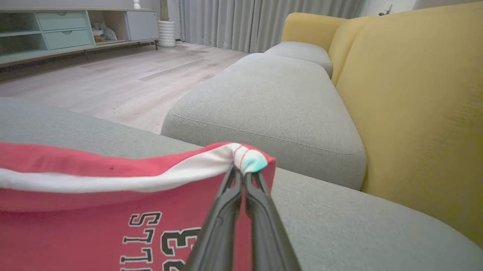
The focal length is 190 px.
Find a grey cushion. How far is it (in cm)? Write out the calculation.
Pixel: (267, 105)
Endpoints: (198, 87), (357, 132)
Apparent size = √((357 - 198)² + (132 - 87)²) = 165 px
Actual size ≈ 50.7 cm
Depth = focal length · actual size / apparent size = 190 · 50.7 / 165 = 58.4 cm
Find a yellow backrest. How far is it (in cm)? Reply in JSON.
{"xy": [409, 85], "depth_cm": 40.6}
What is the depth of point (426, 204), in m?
0.356
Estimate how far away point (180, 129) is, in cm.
50.3
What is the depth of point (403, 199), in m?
0.380
